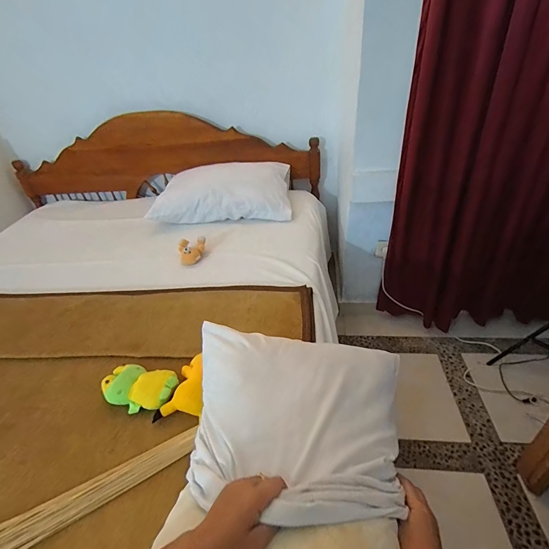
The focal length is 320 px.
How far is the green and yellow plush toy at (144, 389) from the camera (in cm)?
78.4
